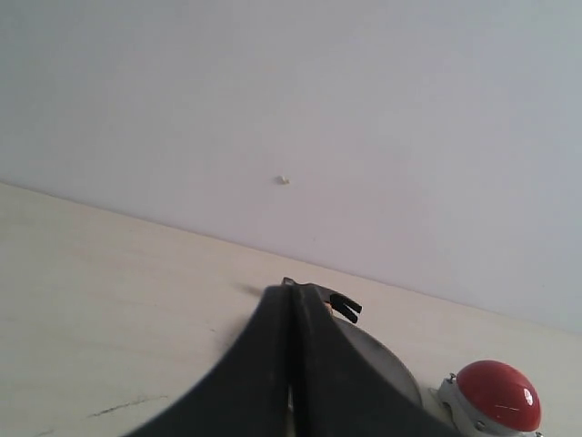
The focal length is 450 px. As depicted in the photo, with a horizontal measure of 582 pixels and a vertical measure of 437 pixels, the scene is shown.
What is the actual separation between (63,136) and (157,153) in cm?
12.4

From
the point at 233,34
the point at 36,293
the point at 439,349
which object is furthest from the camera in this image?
the point at 439,349

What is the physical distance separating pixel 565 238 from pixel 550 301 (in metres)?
0.140

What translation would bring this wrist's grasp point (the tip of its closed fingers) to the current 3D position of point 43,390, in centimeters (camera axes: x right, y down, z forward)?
(-19.5, 11.9, 23.5)

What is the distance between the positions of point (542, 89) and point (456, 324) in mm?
398

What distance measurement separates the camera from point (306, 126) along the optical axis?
66.2 centimetres

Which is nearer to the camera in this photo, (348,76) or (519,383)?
(519,383)

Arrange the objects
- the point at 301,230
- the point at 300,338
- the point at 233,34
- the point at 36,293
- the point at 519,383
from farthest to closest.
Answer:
the point at 301,230 → the point at 233,34 → the point at 519,383 → the point at 36,293 → the point at 300,338

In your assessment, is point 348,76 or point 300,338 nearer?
point 300,338

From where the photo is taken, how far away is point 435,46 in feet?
2.116

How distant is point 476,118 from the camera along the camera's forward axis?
0.699m

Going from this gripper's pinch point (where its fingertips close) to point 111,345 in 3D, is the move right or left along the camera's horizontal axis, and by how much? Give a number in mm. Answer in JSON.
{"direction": "left", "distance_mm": 169}

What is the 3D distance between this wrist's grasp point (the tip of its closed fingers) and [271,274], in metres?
0.560

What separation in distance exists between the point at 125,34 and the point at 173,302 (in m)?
0.343

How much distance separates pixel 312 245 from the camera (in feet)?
2.438

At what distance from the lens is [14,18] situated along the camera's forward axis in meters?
0.551

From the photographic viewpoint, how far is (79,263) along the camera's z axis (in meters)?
0.524

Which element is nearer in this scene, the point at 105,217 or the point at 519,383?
the point at 519,383

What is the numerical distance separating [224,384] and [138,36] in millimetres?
591

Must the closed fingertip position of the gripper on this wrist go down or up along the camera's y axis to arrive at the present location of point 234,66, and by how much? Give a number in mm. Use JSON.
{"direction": "up", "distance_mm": 212}

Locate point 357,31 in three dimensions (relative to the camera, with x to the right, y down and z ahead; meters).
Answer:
(0.094, -0.230, 0.620)

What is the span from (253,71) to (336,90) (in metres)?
0.122

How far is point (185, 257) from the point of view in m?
0.627

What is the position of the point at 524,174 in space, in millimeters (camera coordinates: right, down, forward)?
(391, -40, 753)

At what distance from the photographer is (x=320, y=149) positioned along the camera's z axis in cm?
67.9

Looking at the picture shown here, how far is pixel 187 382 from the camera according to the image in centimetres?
41.6

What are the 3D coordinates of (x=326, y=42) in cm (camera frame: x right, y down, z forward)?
(5.0, -21.5, 61.9)
